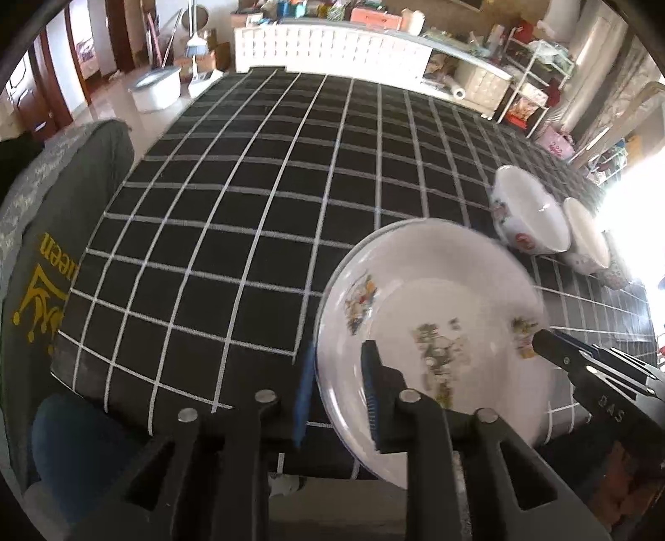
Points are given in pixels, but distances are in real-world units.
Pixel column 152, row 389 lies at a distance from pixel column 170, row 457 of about 12.7 centimeters.
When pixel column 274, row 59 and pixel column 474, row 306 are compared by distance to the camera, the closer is pixel column 474, row 306.
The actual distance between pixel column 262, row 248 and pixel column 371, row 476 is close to 19.2 centimeters.
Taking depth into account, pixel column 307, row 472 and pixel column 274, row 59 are 175.7 centimeters apart.
